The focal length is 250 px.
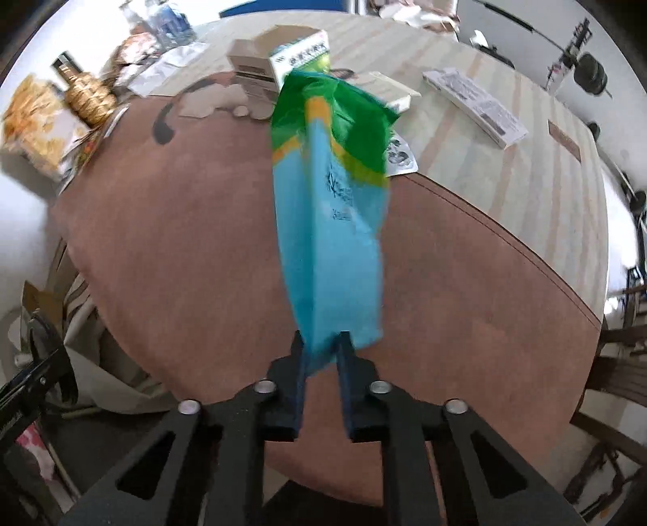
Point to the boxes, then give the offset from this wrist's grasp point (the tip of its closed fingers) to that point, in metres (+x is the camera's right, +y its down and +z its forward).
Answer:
(283,61), offset (-0.038, -0.250, 0.052)

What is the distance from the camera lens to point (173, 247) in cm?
21.0

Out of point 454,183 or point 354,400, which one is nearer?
point 354,400

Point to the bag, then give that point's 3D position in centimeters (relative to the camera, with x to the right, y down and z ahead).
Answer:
[332,227], at (0.5, -2.1, 11.0)

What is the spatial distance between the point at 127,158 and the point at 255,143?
22.3cm

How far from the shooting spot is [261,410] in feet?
0.229

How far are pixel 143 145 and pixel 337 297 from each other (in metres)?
0.352

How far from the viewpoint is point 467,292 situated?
175mm

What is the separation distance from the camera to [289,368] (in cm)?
9.0

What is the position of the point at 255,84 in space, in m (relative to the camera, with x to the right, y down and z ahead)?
(-0.072, -0.210, 0.211)

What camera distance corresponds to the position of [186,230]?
211 mm

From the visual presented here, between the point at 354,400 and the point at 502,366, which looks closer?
the point at 354,400

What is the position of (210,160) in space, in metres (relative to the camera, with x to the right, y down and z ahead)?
(-0.115, -0.121, 0.227)

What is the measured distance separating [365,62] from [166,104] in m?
0.307

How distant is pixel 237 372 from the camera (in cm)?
18.0

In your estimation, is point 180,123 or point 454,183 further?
point 180,123

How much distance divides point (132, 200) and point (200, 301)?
17.6 centimetres

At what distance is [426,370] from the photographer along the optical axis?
0.168 metres

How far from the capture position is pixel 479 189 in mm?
190

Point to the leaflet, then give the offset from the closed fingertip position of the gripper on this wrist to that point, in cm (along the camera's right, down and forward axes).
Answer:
[477,105], offset (19.3, -24.5, 8.1)
